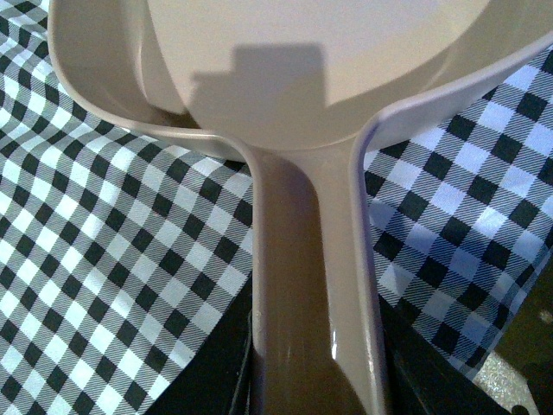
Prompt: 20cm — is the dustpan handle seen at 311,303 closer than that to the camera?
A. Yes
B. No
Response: A

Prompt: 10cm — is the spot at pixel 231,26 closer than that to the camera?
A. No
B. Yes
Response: A

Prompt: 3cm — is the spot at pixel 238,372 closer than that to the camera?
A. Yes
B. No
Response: B

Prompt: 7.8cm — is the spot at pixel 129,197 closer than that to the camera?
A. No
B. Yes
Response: A

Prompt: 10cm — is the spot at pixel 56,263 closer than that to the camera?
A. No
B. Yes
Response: A

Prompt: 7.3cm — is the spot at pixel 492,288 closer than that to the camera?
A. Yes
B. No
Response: B

